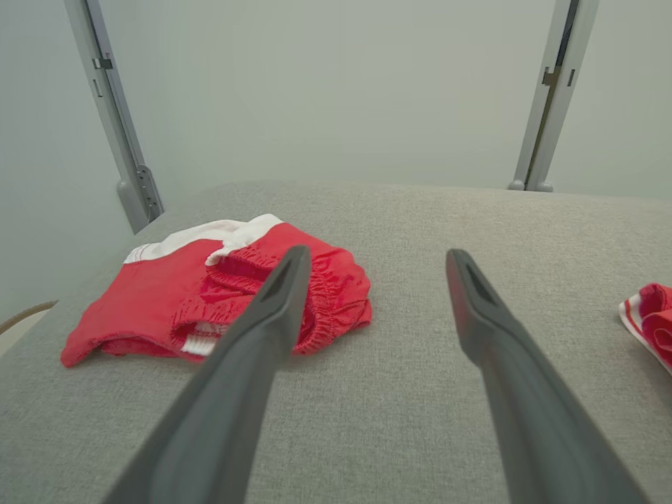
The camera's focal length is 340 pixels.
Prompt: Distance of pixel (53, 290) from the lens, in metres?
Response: I'd estimate 0.672 m.

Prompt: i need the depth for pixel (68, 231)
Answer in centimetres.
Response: I'd estimate 69.6 cm.

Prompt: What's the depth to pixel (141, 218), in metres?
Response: It's roughly 0.872 m from the lens.

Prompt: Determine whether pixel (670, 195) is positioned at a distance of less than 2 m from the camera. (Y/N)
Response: Y

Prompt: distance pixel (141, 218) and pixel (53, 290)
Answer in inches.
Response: Looks like 10.1 in.

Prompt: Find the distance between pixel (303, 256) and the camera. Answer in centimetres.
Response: Depth: 10.0 cm.

